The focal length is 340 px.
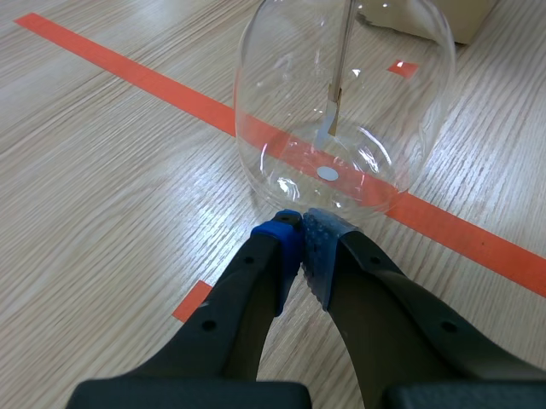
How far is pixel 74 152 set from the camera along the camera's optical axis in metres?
0.208

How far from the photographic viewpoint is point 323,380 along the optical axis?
13.3cm

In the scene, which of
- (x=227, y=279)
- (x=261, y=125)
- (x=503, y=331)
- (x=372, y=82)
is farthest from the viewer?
(x=372, y=82)

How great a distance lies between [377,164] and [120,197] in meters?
0.147

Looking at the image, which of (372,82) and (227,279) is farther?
(372,82)

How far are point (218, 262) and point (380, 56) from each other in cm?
20.0

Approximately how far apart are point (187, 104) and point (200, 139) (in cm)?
3.7

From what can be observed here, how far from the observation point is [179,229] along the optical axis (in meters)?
0.174

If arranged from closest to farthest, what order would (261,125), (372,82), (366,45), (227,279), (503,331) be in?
1. (227,279)
2. (503,331)
3. (261,125)
4. (372,82)
5. (366,45)

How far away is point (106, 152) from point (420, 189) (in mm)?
187

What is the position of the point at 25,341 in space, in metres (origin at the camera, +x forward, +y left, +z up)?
(0.145, 0.110, -0.057)

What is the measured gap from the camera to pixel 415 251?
0.532 ft

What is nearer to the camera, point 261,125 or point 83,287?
point 83,287

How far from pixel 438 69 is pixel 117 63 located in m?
0.243

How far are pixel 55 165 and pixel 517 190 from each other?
26.7cm

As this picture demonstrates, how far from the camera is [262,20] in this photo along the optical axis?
0.931 ft

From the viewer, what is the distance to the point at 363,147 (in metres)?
0.201

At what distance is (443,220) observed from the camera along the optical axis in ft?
0.562

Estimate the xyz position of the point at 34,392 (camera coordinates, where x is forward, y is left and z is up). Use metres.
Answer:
(0.134, 0.097, -0.073)

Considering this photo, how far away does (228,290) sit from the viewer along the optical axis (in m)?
0.095

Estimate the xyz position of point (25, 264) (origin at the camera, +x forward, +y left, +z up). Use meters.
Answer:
(0.166, 0.125, -0.027)

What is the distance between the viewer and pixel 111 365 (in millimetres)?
139

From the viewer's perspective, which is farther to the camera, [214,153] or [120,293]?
[214,153]
